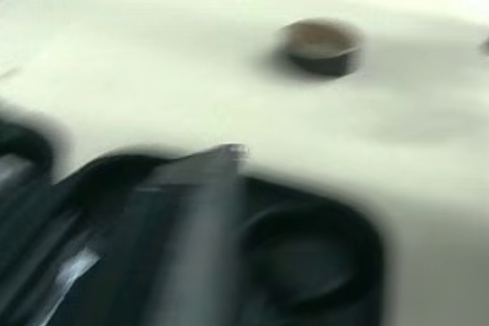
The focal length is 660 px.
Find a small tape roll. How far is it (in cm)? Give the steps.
Location: (322, 47)
Edge pixels: (282, 48), (359, 48)
Apparent size = 359 - 282 = 77 px
Real size: about 4.9 cm
Distance from the camera = focal length * real size / apparent size = 660 * 4.9 / 77 = 42.0 cm
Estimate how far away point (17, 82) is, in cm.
36.9
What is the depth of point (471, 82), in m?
0.44
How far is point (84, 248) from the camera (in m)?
0.26
